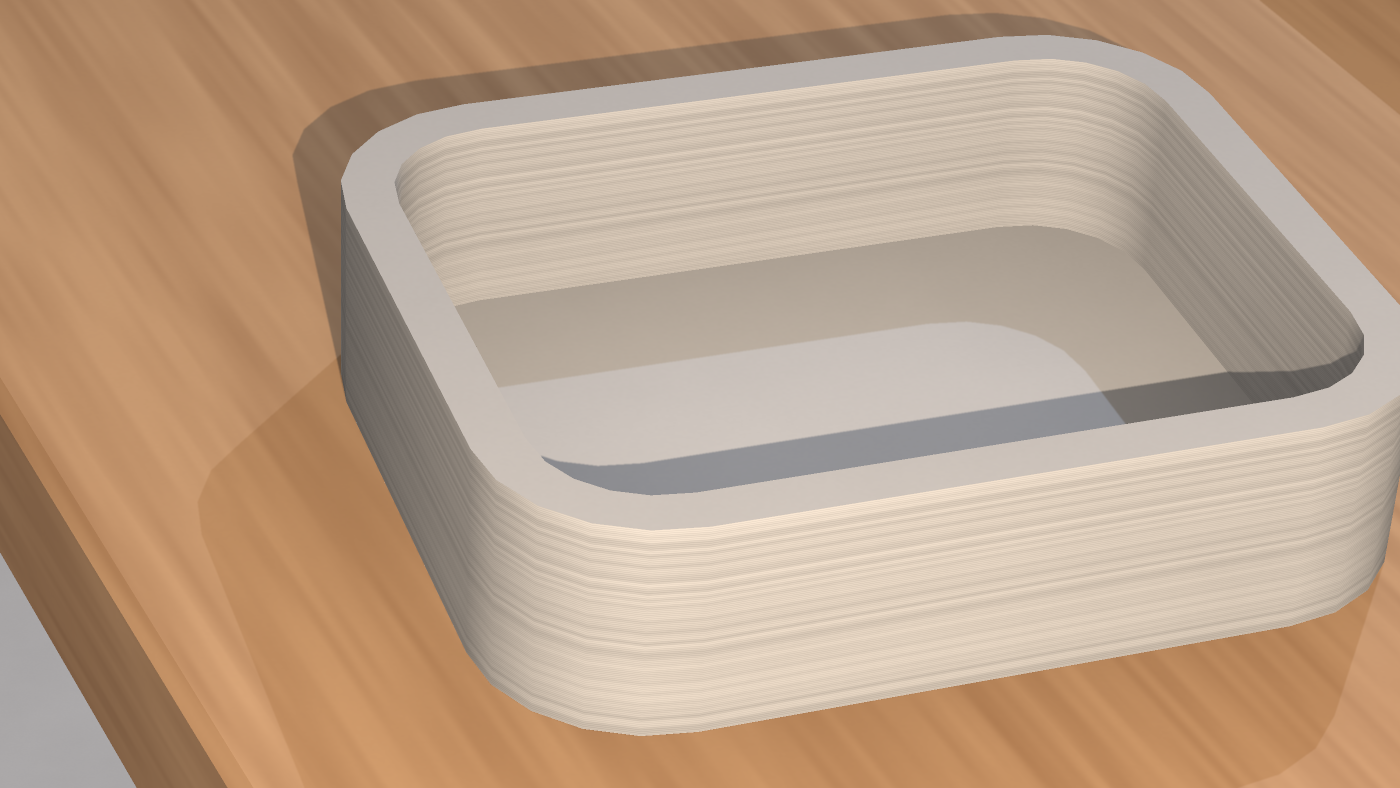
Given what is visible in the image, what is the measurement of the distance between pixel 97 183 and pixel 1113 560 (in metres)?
0.177

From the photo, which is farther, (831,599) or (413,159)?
(413,159)

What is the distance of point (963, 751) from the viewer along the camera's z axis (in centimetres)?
48.3

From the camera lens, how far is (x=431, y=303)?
0.504 metres

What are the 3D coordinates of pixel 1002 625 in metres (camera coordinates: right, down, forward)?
(0.038, 0.029, 0.491)

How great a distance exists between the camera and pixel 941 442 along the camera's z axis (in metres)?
0.533

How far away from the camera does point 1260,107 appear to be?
62.1cm

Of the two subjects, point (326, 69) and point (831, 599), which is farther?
point (326, 69)

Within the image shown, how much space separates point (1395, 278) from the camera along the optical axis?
0.580 m

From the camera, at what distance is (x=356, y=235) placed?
1.703 ft

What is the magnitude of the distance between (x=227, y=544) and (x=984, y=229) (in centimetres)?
13.2

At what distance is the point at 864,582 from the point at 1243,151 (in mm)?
104

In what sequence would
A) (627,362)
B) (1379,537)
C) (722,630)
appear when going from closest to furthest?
1. (722,630)
2. (1379,537)
3. (627,362)

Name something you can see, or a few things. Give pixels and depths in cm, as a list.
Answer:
- tray (857,341): 55.3 cm

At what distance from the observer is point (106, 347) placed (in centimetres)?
54.8

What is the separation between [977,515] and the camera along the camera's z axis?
1.572 ft

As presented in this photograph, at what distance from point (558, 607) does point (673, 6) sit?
188 millimetres

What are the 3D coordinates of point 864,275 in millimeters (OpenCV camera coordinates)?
(24, -17, 568)
